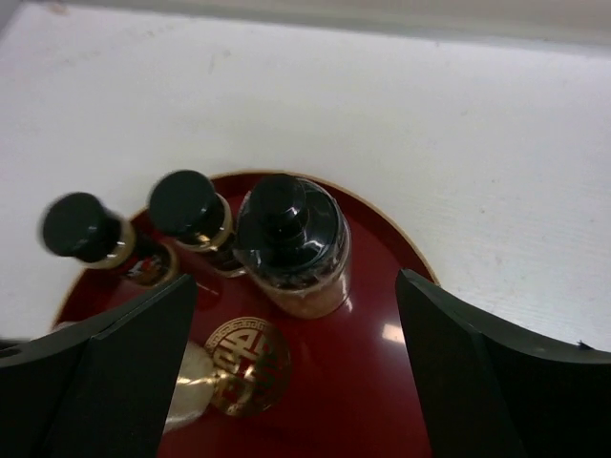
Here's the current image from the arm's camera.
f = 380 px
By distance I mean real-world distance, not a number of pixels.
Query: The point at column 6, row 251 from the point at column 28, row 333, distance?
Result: 3.5 inches
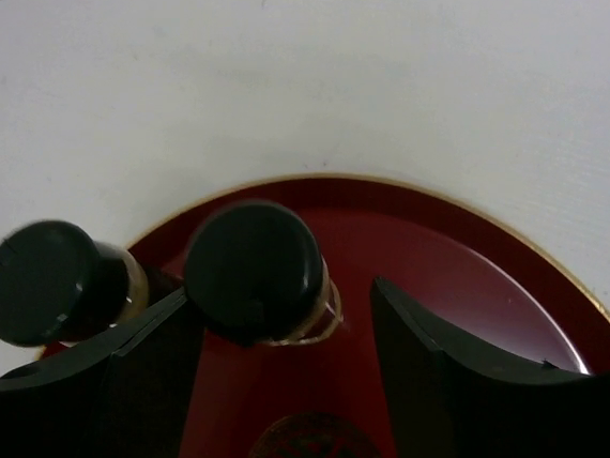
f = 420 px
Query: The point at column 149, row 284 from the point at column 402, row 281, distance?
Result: 4.8 inches
